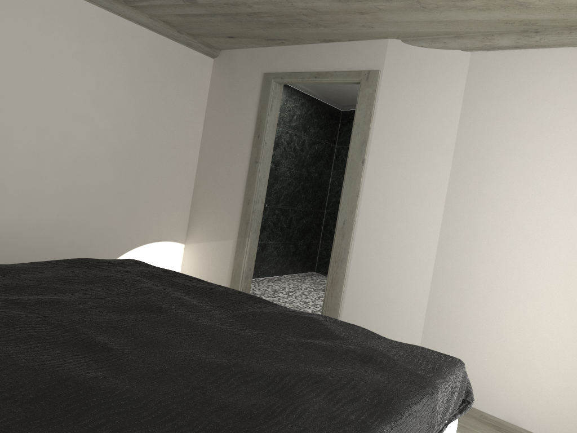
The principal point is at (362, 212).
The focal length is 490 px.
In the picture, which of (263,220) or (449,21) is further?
(263,220)

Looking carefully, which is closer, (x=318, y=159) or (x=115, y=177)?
(x=115, y=177)

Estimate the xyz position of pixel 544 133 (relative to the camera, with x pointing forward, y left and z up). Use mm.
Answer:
(3515, -1302, 567)

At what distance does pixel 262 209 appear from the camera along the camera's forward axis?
5195 mm

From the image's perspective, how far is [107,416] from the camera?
121 centimetres

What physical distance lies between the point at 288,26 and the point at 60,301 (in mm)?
3174

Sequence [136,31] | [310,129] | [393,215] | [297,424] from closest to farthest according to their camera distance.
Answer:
1. [297,424]
2. [393,215]
3. [136,31]
4. [310,129]

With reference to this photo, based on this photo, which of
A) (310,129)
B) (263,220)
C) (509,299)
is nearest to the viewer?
(509,299)

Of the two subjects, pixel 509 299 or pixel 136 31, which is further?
pixel 136 31

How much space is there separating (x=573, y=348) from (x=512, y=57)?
2.13 meters

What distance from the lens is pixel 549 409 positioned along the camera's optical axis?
3.36 meters

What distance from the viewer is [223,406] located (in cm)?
135

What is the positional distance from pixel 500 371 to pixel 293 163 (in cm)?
472

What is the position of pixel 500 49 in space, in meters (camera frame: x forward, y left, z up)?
(3.75, -1.05, 1.24)

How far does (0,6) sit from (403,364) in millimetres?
4025

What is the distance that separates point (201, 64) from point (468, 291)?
3886 millimetres

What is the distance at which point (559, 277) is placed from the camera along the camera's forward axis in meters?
3.38

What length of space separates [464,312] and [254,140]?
2795 millimetres

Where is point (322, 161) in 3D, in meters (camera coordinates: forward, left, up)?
(8.10, 0.65, 0.84)

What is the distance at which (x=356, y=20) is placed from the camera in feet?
12.9

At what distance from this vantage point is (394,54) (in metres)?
4.20

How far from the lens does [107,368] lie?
146cm

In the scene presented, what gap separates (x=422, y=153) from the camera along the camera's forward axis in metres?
4.05
